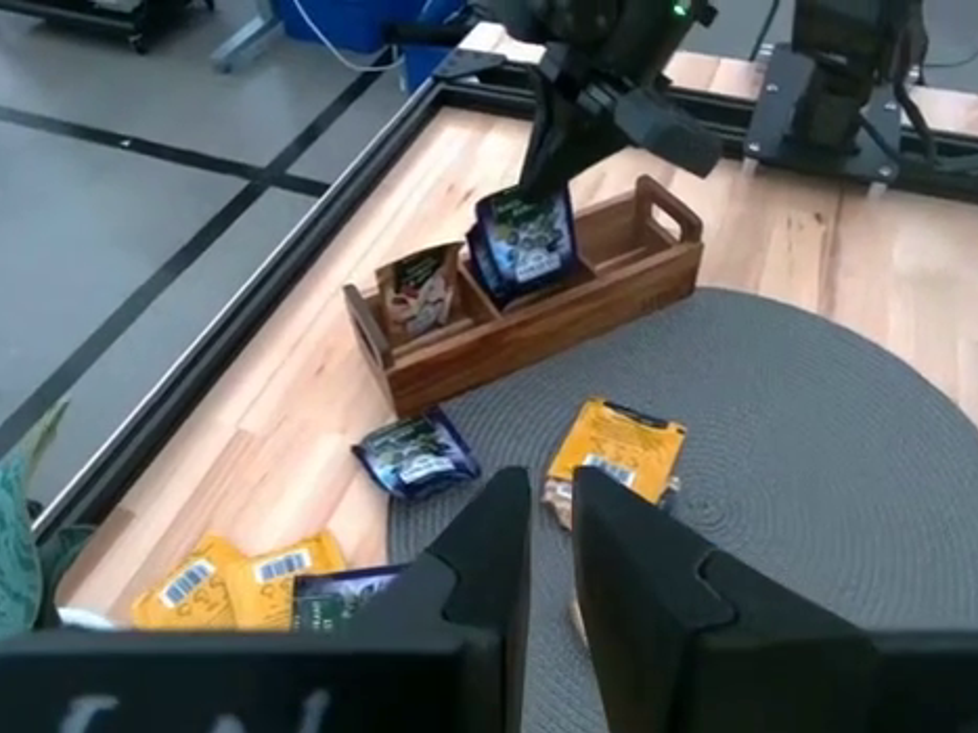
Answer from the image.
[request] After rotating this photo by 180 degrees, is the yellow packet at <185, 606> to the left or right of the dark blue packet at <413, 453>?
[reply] right
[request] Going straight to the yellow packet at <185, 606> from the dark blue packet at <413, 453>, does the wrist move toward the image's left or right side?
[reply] left
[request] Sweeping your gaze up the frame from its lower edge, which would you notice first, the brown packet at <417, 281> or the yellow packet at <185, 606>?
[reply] the yellow packet
